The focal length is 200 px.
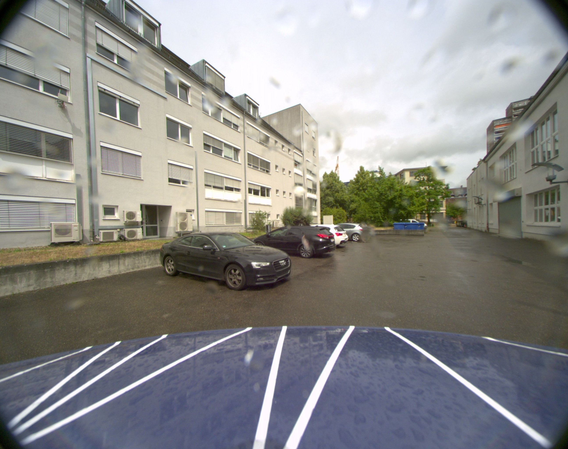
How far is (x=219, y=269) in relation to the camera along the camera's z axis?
4.91 m

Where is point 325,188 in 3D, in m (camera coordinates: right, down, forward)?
(9.16, -8.65, 45.64)

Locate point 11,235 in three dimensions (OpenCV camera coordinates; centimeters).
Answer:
(-1083, 35, 789)

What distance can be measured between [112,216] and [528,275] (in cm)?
1730

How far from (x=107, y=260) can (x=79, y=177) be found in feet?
21.4

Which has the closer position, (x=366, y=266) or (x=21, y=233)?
(x=366, y=266)

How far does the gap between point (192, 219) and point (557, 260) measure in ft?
61.3

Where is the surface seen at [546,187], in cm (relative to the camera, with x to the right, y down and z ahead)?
(1493, -223, 1140)

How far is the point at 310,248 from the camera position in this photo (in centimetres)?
881

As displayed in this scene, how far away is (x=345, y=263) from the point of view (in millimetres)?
8266

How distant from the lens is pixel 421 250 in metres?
11.0

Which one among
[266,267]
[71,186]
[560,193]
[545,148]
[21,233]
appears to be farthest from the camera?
[545,148]

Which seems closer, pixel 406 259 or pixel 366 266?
pixel 366 266

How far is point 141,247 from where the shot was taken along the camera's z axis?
29.5 feet

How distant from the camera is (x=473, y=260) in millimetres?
8198

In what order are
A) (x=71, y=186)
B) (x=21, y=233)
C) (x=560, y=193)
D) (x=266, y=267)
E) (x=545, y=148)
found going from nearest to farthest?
1. (x=266, y=267)
2. (x=21, y=233)
3. (x=71, y=186)
4. (x=560, y=193)
5. (x=545, y=148)

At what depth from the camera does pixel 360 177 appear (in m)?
45.4

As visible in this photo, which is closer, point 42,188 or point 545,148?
point 42,188

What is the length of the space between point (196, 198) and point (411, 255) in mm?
14203

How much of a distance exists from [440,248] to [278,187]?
1842cm

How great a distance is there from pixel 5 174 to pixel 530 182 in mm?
27847

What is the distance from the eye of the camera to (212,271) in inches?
197

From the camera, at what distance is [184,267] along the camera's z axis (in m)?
5.72
